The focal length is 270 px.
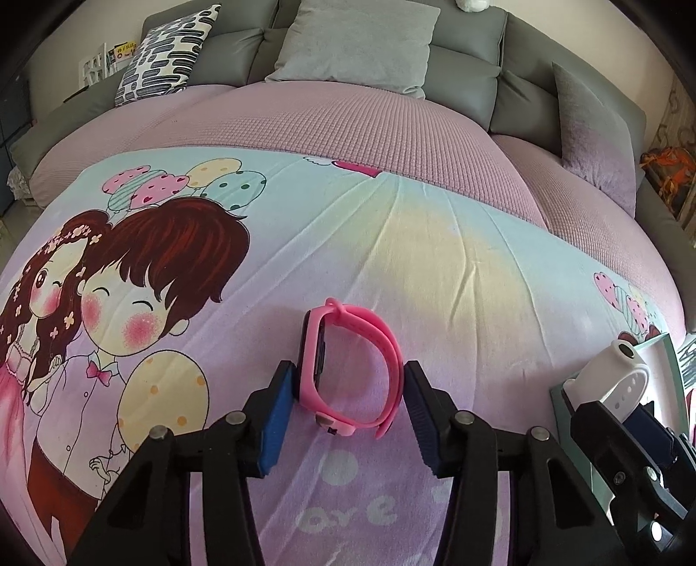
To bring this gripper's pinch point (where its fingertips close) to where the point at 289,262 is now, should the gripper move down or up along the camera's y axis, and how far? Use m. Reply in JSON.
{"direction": "up", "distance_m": 0.059}

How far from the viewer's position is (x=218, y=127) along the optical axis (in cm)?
31.1

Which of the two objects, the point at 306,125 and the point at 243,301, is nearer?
the point at 243,301

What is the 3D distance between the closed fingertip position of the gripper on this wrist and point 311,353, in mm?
25

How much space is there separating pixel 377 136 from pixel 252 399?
0.351 meters

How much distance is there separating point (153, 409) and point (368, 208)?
8.07 inches

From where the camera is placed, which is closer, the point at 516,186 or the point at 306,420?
the point at 306,420

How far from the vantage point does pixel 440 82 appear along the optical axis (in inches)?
20.89

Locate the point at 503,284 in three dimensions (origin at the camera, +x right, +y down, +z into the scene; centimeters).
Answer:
(12.2, -1.2, 18.2)

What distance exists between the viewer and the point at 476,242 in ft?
0.667

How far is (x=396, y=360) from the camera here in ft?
0.409

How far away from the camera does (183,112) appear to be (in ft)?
1.202

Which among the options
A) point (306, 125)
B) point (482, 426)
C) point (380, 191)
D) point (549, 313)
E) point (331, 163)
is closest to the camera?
point (482, 426)

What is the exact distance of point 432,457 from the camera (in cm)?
7.1

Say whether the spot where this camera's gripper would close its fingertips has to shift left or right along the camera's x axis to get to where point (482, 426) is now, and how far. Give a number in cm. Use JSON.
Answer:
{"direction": "right", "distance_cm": 4.3}

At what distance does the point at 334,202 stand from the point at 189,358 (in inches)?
6.16

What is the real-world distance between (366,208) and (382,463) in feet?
0.588

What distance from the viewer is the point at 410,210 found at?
21.4 centimetres

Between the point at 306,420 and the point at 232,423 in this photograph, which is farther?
the point at 306,420

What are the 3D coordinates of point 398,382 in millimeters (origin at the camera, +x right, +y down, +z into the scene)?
(24, 39, 121)

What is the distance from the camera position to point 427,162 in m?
0.298

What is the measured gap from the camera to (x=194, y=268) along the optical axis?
153 millimetres

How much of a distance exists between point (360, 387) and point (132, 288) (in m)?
0.161

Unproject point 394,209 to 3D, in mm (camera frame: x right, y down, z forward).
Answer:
(40, -75, 211)

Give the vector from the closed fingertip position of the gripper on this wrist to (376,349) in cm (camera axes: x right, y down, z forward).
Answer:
(1.6, -0.8, 1.3)

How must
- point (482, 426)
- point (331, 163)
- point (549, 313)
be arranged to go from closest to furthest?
point (482, 426), point (549, 313), point (331, 163)

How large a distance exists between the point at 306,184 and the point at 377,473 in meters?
0.219
